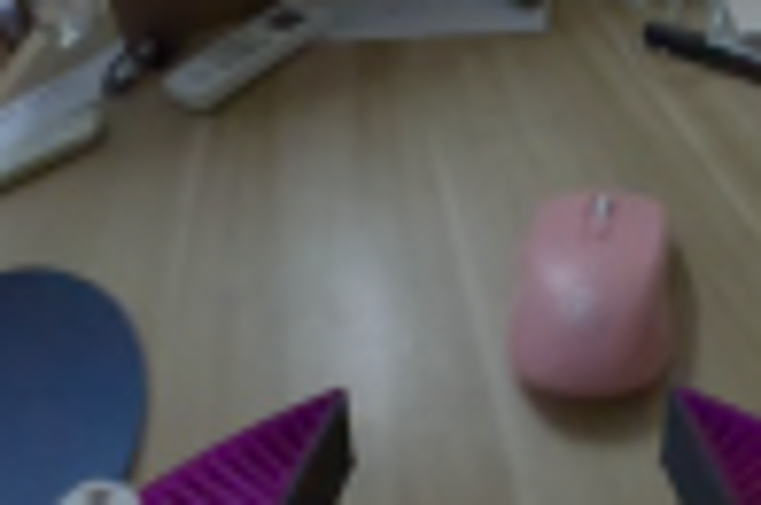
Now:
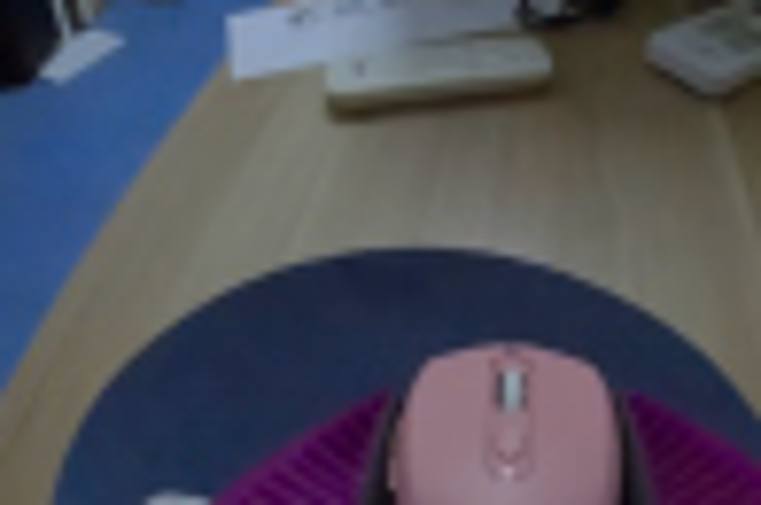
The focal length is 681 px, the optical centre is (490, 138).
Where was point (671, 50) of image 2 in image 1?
[175, 84]
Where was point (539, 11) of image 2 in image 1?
[117, 78]
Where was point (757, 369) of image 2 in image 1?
[153, 308]
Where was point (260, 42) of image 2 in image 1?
out of view
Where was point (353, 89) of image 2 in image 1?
out of view
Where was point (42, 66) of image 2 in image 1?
out of view
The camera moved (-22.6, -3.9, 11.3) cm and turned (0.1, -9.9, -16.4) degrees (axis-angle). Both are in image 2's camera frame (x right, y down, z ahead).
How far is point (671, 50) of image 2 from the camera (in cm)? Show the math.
Same point in image 1: (175, 84)
Lens distortion: too large to triangulate
Depth by eye ≈ 36.8 cm
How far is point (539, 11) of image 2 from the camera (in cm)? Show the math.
Same point in image 1: (117, 78)
Lens distortion: too large to triangulate
Depth by eye ≈ 43.2 cm
